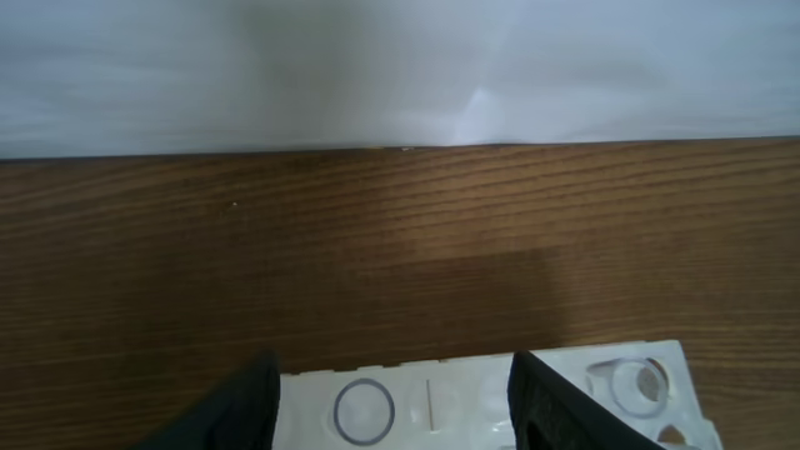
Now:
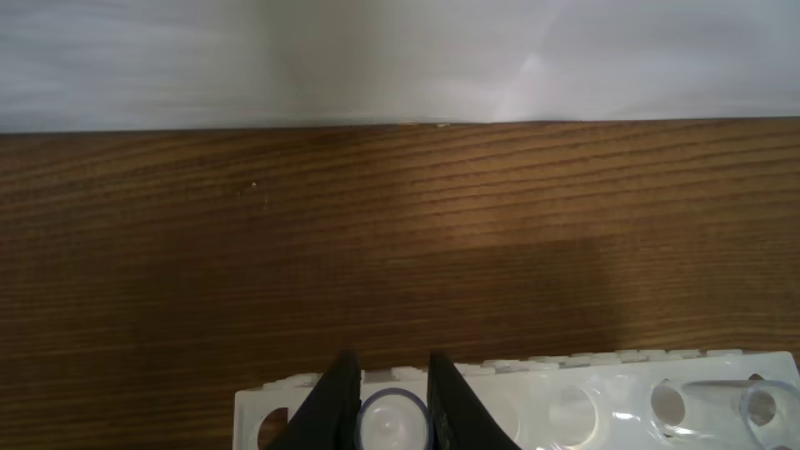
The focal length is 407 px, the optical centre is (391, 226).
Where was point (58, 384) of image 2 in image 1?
[55, 389]
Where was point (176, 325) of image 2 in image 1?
[165, 333]
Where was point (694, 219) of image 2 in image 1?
[630, 230]
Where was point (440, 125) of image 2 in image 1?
[404, 149]
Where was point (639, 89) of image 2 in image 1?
[578, 117]
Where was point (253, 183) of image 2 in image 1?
[233, 203]
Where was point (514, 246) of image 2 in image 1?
[470, 257]
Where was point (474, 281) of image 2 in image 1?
[434, 289]
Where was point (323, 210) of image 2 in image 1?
[298, 227]
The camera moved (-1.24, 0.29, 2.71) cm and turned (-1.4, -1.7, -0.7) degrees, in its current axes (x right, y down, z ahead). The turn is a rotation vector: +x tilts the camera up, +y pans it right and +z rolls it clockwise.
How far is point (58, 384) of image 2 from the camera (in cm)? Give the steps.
Same point in image 1: (55, 389)
Lens distortion: small
With the camera's turn undone = (55, 389) rotated by (1.4, 1.7, 0.7) degrees = (76, 370)
Disparity in x = 76 − 58 = 18 px
Pixels from centre = 76 − 391 = -315 px
Depth = (focal length × move right − pixels from centre × move ahead) ÷ disparity = (407 × (-1.24) − (-315) × 2.71) ÷ 18 = (-504.68 − (-853.65)) ÷ 18 = 348.97 ÷ 18 = 19.4 cm
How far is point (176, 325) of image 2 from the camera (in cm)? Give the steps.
Same point in image 1: (165, 333)
Lens distortion: small
With the camera's turn undone = (165, 333) rotated by (1.4, 1.7, 0.7) degrees = (181, 318)
Disparity in y = 318 − 325 = -7 px, too small to triangulate
Estimated depth ≈ 21.2 cm
